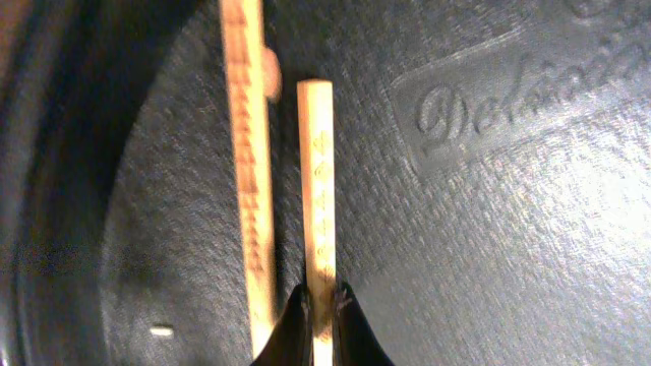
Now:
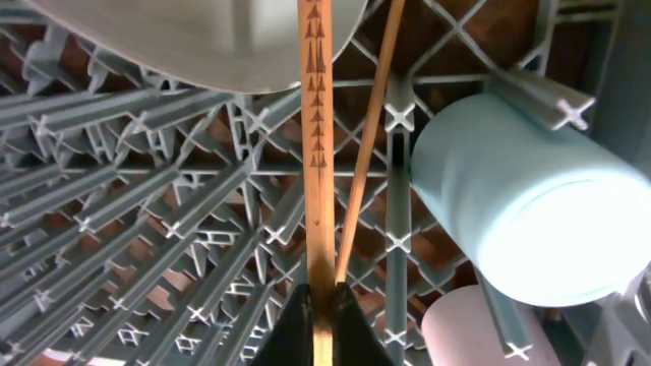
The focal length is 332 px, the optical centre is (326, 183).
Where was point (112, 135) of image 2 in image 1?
out of view
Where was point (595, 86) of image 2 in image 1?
out of view
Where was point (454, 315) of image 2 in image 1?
out of view
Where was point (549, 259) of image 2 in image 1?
out of view
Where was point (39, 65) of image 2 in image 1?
out of view
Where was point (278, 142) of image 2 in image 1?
out of view
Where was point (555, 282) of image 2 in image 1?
out of view
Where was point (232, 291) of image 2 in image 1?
out of view
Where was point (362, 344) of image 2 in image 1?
on the gripper
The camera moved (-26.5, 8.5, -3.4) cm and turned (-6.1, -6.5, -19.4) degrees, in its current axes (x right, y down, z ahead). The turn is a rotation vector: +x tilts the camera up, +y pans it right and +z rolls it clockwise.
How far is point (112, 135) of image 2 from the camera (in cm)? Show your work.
In image 1: out of view, so can't triangulate
Estimated depth ≈ 23.7 cm
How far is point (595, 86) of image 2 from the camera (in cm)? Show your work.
In image 1: out of view, so can't triangulate
Estimated depth ≈ 16.4 cm
